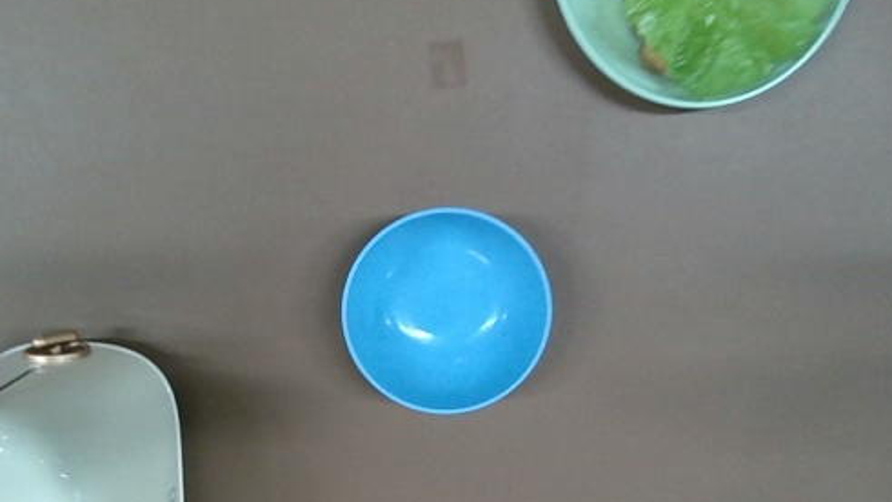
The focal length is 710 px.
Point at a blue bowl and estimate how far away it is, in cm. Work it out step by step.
Pixel: (447, 293)
Endpoints: (342, 311), (551, 311)
Span in the image = 551 - 342 = 209 px
Actual span: about 13.5 cm
Depth = focal length * actual span / span in the image = 710 * 13.5 / 209 = 45.9 cm
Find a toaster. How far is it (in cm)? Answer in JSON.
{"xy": [35, 466], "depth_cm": 35.6}
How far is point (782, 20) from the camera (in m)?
0.438
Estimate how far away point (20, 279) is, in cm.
48.8
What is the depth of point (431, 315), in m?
0.496
